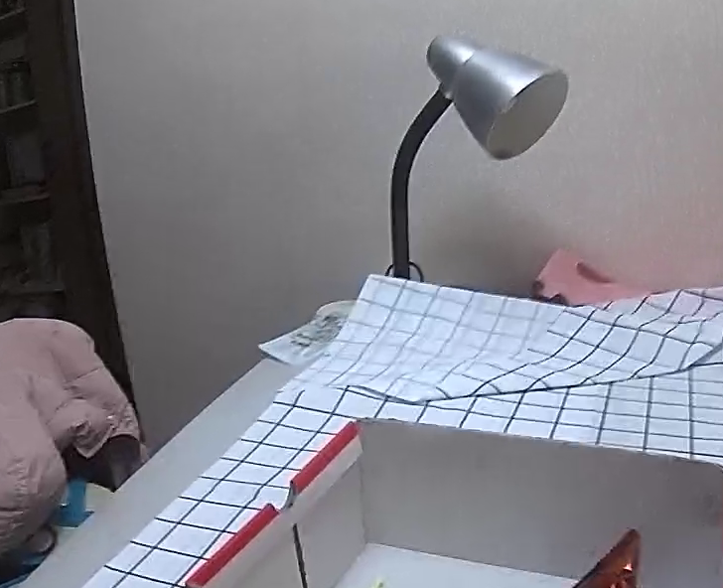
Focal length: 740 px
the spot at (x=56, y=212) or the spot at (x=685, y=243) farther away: spot at (x=56, y=212)
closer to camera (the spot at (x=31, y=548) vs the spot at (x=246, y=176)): spot at (x=31, y=548)
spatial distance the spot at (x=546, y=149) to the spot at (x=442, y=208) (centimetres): 19
